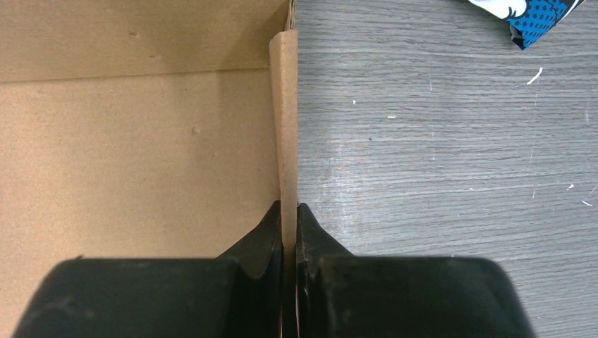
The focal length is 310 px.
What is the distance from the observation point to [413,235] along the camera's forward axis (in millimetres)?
171

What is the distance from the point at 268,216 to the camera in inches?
4.79

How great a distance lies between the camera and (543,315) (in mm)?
197

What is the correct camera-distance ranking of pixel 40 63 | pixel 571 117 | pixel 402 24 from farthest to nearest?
1. pixel 571 117
2. pixel 402 24
3. pixel 40 63

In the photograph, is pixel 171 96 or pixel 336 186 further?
pixel 336 186

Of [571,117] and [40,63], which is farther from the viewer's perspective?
[571,117]

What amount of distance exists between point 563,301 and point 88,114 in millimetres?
295

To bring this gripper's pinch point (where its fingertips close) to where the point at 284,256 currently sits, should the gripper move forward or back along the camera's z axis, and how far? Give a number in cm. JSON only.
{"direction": "back", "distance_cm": 5.9}

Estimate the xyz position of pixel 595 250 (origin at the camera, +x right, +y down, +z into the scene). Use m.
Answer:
(0.195, 0.050, 0.196)

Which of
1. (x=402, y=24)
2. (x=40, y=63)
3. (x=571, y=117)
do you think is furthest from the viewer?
(x=571, y=117)

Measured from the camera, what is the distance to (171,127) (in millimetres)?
138

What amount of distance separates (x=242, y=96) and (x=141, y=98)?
44mm

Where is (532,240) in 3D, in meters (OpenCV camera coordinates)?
(0.146, 0.042, 0.186)

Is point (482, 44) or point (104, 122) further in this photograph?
point (482, 44)

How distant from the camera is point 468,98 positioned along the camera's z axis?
16.4cm

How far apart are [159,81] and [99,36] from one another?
0.028 m

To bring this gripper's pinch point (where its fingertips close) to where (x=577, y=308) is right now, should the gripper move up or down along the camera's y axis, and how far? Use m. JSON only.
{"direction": "down", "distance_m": 0.072}

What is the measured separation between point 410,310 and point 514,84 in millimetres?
188

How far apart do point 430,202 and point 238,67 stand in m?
0.124

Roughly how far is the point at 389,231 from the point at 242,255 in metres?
0.109

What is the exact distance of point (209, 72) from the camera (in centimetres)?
13.6

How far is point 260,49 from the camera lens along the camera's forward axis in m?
0.137

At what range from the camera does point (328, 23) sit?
146 millimetres

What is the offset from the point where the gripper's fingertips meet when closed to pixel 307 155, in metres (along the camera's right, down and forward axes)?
(0.009, -0.027, 0.004)

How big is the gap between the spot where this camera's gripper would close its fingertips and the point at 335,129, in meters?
0.047

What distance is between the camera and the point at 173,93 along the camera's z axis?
0.445ft

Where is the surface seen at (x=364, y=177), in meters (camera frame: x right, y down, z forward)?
(0.037, 0.003, 0.161)
